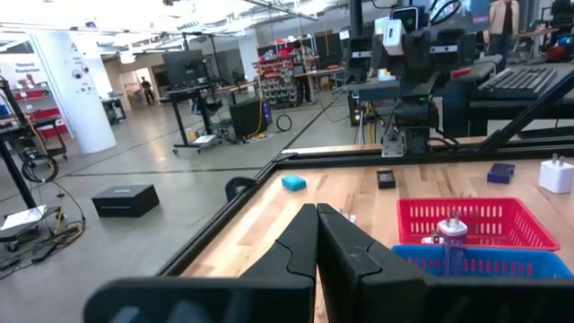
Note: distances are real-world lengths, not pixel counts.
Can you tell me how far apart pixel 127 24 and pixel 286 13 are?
261.8 centimetres

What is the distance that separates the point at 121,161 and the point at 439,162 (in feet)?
15.710

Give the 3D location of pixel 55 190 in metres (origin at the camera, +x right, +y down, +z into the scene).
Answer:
(-2.927, 0.331, 3.585)

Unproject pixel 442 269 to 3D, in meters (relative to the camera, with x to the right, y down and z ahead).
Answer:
(0.170, 0.117, 0.319)

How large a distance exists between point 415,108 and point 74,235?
2.894m

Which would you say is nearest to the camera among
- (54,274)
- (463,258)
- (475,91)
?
(463,258)

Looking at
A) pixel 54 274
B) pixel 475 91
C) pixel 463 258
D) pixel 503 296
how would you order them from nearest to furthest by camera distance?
1. pixel 503 296
2. pixel 463 258
3. pixel 475 91
4. pixel 54 274

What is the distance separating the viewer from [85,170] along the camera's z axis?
4.320m

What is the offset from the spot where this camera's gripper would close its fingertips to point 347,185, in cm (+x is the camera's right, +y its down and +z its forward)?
(11.7, 2.7, 52.9)

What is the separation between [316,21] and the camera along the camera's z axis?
189.12 inches

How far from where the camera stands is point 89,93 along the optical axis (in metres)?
4.653

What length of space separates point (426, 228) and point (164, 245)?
204.7cm

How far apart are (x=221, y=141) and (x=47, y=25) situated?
301.2cm

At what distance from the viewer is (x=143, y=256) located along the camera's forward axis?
2004 mm

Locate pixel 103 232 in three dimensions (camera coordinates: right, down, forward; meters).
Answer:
(-1.575, 0.581, 2.438)

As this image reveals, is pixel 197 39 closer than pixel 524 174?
No

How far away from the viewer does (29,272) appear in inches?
81.48

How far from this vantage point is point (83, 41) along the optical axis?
4.795 metres

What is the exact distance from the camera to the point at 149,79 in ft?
17.289

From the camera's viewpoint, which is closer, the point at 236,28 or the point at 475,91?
the point at 475,91

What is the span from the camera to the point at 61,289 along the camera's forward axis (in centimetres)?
181.1

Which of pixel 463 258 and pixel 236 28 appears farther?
pixel 236 28

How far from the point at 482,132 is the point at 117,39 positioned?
5.750 meters

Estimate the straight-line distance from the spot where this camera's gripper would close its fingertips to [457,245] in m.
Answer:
0.269

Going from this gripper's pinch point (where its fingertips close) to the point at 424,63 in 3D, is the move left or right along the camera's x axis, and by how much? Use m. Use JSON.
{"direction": "right", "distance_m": 0.213}

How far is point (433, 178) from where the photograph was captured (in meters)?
0.597

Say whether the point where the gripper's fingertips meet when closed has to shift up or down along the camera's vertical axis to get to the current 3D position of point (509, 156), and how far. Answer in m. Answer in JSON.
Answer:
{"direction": "up", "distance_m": 0.035}
